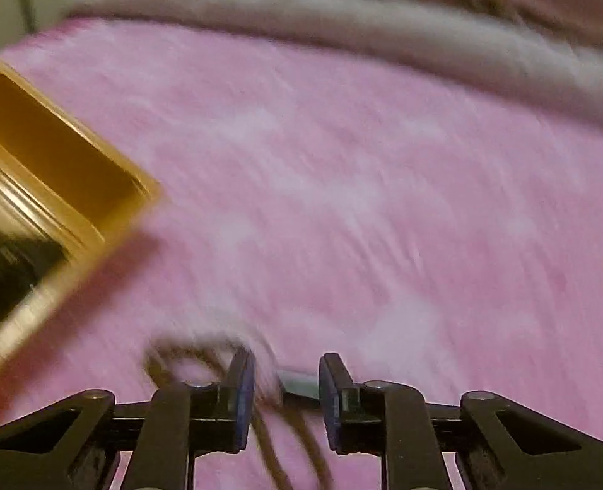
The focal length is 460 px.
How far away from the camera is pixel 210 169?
1.439ft

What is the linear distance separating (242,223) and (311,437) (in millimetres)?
192

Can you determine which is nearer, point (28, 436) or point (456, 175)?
point (28, 436)

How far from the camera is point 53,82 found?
0.582 meters

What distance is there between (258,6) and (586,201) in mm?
539

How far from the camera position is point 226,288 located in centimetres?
33.4

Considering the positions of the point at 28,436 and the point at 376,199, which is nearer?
the point at 28,436

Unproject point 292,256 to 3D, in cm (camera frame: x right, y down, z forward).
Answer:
(-0.7, 0.9, 36.2)

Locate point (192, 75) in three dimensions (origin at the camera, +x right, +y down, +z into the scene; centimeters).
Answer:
(-14.5, -22.8, 59.0)

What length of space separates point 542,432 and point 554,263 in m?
0.346

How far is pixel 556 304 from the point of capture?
0.335m

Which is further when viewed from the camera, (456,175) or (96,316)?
(456,175)

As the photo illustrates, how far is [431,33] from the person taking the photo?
1.928 ft

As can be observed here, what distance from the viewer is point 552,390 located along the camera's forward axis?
278mm

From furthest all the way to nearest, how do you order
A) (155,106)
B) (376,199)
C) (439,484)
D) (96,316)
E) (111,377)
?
(155,106) → (376,199) → (96,316) → (111,377) → (439,484)

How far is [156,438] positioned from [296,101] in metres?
0.515

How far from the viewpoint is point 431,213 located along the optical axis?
0.409 metres

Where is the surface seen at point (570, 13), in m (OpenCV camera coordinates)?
(0.388, -0.332, 0.534)

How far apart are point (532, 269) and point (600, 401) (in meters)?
0.130

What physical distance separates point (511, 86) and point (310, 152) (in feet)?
1.075

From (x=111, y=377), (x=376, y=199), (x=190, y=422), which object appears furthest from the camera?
(x=376, y=199)

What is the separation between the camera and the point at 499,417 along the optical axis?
80 millimetres

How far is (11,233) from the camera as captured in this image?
321 mm
